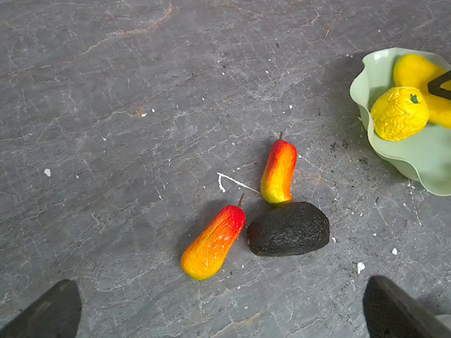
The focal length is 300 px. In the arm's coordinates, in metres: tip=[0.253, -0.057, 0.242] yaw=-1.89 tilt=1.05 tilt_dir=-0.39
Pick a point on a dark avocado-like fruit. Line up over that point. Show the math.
Dark avocado-like fruit: pixel (289, 231)
Where the gripper would land: (190, 327)
Gap right in the picture: about 0.095 m
Gap up in the picture: about 0.076 m
Picture right, in the arm's axes = (cos(yaw), sin(yaw)) = (cos(-1.89), sin(-1.89)) = (-0.314, -0.949)
Picture up, in the arm's axes = (-sin(yaw), cos(yaw)) = (0.949, -0.314)
Move = gap right * picture right + gap up * picture up = 0.095 * (-0.314, -0.949) + 0.076 * (0.949, -0.314) = (0.042, -0.114) m
Target = tip + move = (0.253, -0.057) + (0.042, -0.114) = (0.295, -0.171) m
Length of the move = sqrt(0.042^2 + (-0.114)^2) = 0.121 m
Lined up already (within 0.02 m)? 0.121 >= 0.02, so no
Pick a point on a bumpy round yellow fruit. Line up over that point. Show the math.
Bumpy round yellow fruit: pixel (401, 110)
Where the gripper would land: (190, 327)
Gap right in the picture: about 0.265 m
Gap up in the picture: about 0.225 m
Picture right, in the arm's axes = (cos(yaw), sin(yaw)) = (cos(-1.89), sin(-1.89)) = (-0.314, -0.949)
Picture up, in the arm's axes = (-sin(yaw), cos(yaw)) = (0.949, -0.314)
Move = gap right * picture right + gap up * picture up = 0.265 * (-0.314, -0.949) + 0.225 * (0.949, -0.314) = (0.130, -0.322) m
Target = tip + move = (0.253, -0.057) + (0.130, -0.322) = (0.383, -0.379) m
Length of the move = sqrt(0.130^2 + (-0.322)^2) = 0.347 m
Lined up already (within 0.02 m)? 0.347 >= 0.02, so no
